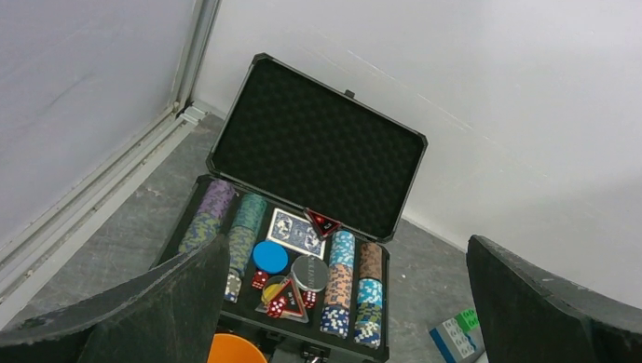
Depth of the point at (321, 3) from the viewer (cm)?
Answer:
66.8cm.
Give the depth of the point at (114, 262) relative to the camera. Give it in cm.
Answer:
53.0cm.
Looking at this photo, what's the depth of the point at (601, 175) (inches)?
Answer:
28.2in.
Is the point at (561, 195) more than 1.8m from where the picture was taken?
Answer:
Nope.
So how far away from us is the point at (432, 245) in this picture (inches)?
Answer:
32.7in.
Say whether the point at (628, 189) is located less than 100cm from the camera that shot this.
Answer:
Yep.
